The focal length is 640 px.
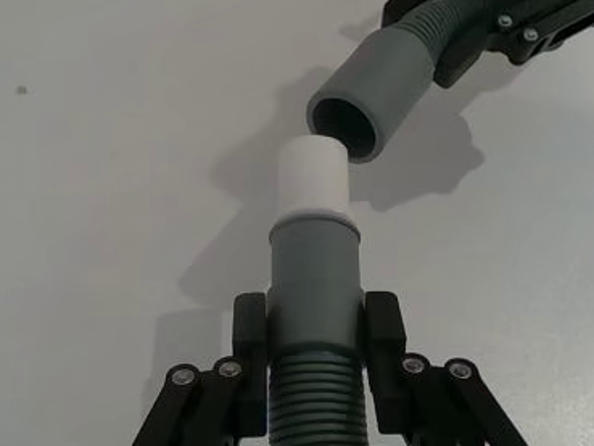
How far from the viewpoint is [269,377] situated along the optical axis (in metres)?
0.159

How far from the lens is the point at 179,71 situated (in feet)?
1.149

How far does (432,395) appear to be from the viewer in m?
0.141

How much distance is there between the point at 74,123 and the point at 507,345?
0.234 metres

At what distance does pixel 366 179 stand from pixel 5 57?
0.695 feet

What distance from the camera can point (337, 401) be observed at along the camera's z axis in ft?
0.495

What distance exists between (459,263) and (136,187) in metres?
0.155

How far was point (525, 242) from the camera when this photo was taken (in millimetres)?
293

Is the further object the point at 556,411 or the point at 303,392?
the point at 556,411

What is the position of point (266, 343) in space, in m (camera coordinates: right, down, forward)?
(-0.008, 0.031, 0.162)

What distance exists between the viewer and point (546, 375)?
25.3cm

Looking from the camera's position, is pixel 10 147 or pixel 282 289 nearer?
pixel 282 289

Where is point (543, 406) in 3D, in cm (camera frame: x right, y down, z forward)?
(9.6, 7.2, 24.5)

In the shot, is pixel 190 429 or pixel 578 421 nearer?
pixel 190 429

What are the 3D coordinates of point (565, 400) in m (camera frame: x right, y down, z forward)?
(0.106, 0.070, 0.248)

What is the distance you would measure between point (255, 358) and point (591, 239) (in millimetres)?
211

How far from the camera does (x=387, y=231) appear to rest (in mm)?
289

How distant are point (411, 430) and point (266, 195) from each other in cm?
17.6

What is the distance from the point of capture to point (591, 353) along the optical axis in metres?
0.262

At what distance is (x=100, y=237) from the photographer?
28.8cm

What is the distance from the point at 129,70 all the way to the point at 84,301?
0.466ft
